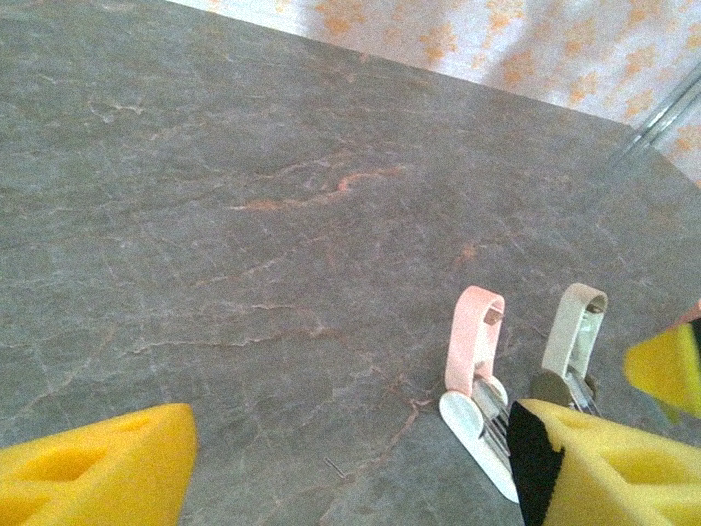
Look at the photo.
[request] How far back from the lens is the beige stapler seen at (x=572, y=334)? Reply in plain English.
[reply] It's 0.244 m away.
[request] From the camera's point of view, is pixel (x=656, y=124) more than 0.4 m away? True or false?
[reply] True
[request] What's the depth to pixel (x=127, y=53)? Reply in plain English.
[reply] 0.363 m.
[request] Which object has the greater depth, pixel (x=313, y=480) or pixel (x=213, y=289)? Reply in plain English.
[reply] Pixel (x=213, y=289) is further away.
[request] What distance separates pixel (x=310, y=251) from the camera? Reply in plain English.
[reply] Depth: 0.284 m.
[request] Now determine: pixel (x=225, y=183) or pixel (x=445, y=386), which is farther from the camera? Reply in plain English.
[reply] Pixel (x=225, y=183) is the more distant one.
